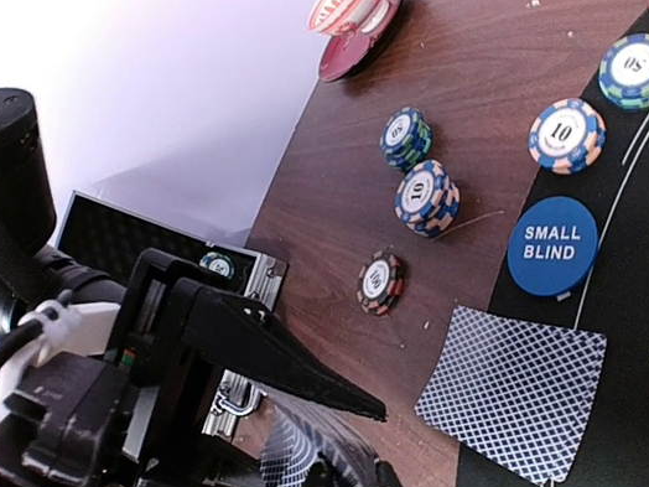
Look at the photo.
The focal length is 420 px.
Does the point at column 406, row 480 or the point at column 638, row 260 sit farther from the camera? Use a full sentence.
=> Of the point at column 406, row 480 and the point at column 638, row 260, the more distant from the viewpoint is the point at column 406, row 480.
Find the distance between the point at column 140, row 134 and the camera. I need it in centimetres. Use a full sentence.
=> Relative to the camera, the point at column 140, row 134 sits at a depth of 52.8 cm.
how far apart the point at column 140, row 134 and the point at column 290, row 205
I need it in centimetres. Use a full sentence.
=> Going straight from the point at column 140, row 134 to the point at column 290, row 205 covers 24.7 cm.
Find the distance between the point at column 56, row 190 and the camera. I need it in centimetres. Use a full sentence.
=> The point at column 56, row 190 sits 48.8 cm from the camera.
